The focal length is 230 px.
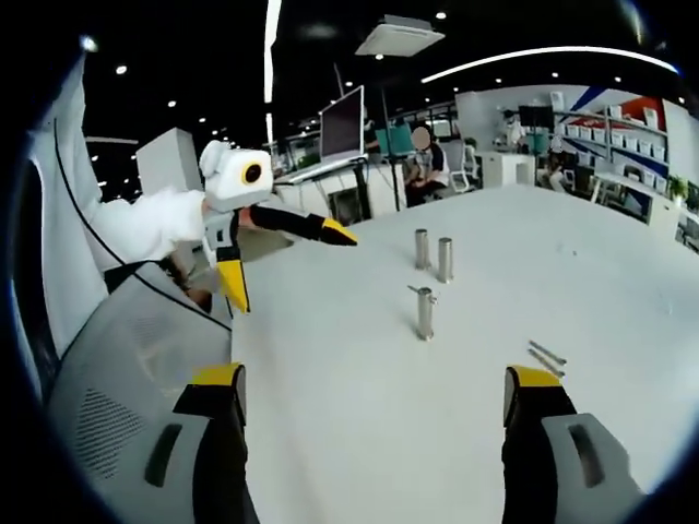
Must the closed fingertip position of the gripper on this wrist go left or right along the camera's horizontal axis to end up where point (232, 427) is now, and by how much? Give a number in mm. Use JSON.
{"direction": "left", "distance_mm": 50}

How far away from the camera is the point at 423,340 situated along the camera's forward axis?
24.0 centimetres

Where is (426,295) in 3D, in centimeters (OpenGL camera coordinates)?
(5.8, -2.7, -21.0)

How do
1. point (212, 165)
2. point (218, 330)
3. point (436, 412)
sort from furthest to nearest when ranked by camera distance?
1. point (218, 330)
2. point (212, 165)
3. point (436, 412)

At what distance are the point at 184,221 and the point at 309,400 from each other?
0.850ft

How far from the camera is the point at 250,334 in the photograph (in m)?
0.290

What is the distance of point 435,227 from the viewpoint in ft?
1.705

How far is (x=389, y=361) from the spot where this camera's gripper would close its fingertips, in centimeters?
10.6

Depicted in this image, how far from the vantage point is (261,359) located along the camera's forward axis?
0.245 meters

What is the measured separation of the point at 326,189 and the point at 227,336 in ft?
6.025

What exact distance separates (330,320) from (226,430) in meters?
0.245

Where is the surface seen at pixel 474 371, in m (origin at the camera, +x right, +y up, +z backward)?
(0.106, -0.101, -0.188)

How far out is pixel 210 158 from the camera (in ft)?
0.607

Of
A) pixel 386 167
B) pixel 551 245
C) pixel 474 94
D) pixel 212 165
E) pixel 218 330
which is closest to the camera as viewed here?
pixel 212 165

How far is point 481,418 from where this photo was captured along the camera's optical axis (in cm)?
14.4

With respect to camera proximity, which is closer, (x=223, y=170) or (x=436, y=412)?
(x=436, y=412)

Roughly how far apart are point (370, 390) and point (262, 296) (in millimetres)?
266

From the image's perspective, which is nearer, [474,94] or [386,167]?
[386,167]

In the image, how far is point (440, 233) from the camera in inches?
19.11

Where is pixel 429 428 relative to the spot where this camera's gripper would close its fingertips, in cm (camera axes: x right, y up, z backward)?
(4.9, -7.0, -2.4)

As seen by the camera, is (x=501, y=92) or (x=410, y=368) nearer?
(x=410, y=368)

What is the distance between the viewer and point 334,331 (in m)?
0.277

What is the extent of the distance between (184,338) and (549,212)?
86.8 centimetres

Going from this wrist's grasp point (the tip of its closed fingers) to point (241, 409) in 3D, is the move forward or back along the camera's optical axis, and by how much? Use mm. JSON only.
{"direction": "back", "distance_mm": 53}

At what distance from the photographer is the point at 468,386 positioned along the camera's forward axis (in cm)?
17.6

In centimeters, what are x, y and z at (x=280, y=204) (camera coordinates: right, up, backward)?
(-10.6, 7.8, -27.2)

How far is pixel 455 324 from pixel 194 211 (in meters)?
0.347
